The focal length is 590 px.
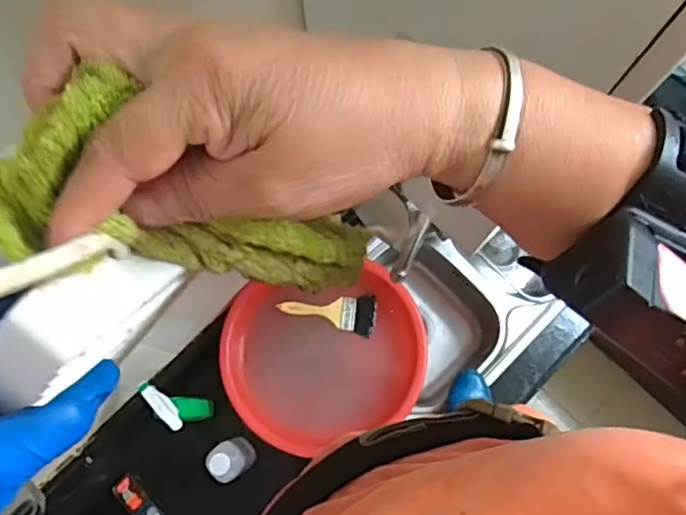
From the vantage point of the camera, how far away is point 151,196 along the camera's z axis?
19.0 cm

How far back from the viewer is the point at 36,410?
21.0cm

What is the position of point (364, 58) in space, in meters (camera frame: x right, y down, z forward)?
(0.006, -0.059, 0.175)

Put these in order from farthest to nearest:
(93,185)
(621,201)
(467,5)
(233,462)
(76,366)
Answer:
(233,462) > (467,5) > (76,366) > (621,201) > (93,185)

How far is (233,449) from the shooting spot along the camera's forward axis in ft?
3.466

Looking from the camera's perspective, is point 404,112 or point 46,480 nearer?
point 404,112

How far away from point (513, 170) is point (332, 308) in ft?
3.310

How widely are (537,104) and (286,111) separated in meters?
0.082

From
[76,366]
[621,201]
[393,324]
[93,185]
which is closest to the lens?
[93,185]

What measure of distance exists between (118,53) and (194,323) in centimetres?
101.1

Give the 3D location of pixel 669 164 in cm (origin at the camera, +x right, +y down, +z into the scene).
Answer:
(10.7, -3.1, 19.5)

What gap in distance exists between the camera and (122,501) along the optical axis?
114.3cm

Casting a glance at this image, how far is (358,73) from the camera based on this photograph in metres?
0.171

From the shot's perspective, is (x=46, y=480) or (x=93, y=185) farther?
(x=46, y=480)

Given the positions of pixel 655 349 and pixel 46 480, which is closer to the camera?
pixel 655 349

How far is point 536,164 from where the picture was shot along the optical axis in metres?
0.193

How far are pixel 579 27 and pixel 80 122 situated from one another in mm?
315

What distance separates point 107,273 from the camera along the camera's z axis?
19.9 centimetres

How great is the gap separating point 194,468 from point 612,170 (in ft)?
3.665

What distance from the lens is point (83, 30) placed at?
6.80 inches

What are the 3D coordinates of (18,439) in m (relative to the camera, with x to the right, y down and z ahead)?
(-0.112, 0.063, 0.206)

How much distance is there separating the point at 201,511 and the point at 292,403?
26.2cm

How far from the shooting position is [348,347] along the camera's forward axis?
1207 mm
